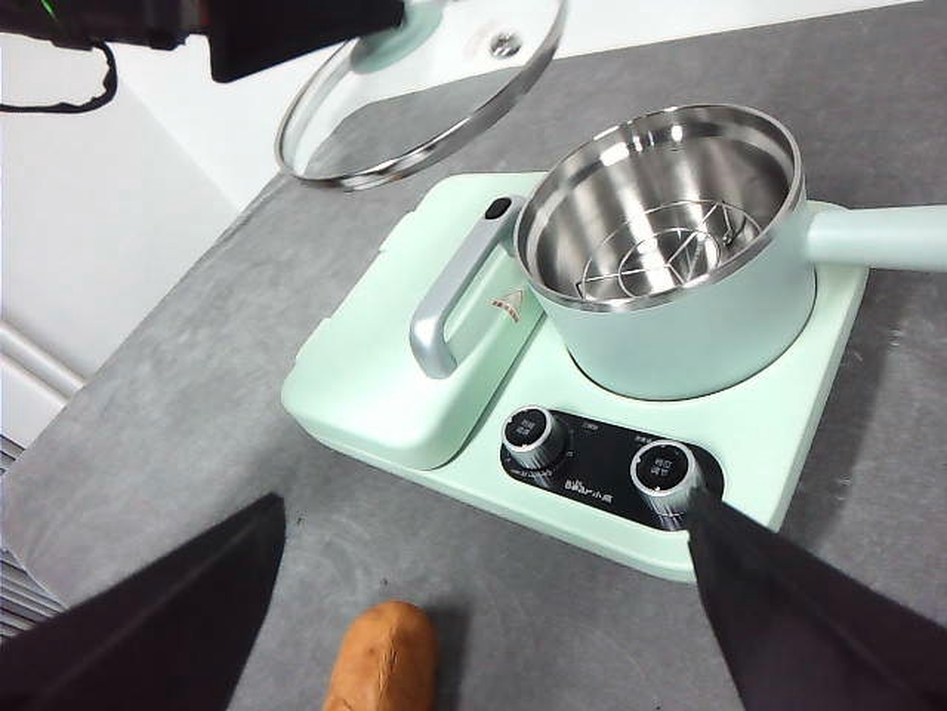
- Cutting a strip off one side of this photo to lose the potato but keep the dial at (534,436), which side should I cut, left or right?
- Left
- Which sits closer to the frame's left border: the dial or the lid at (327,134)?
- The lid
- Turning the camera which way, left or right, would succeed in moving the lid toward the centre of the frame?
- Left
